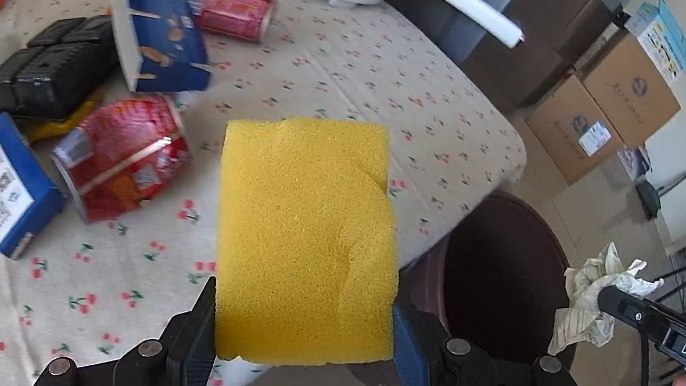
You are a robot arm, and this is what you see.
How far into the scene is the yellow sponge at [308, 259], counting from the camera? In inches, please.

~3.9 in

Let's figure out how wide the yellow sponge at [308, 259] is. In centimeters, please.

~5.8 cm

